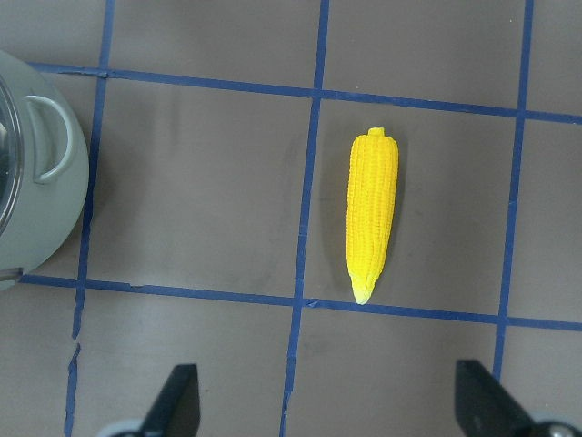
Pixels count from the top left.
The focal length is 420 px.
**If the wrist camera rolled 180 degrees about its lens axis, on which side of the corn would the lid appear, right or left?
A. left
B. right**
B

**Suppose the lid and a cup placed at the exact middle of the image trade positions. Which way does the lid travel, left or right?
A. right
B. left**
A

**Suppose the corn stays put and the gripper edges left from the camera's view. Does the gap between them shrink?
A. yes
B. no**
B

